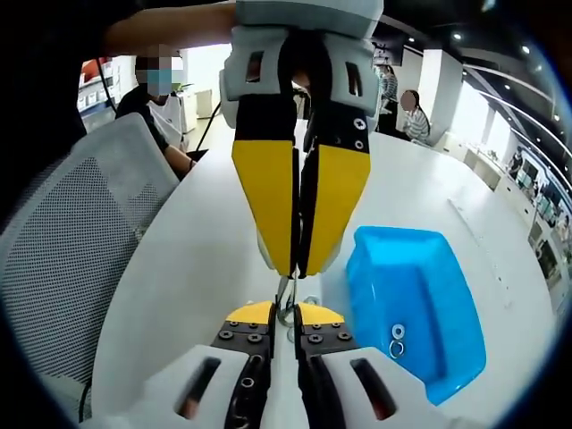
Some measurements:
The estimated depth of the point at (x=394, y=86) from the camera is 1524 mm.
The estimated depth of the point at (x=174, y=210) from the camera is 236 mm.
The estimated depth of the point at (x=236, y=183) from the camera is 292 mm.
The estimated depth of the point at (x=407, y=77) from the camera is 2503 mm.
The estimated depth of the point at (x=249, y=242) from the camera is 208 mm.
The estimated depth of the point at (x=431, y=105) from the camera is 2418 mm.
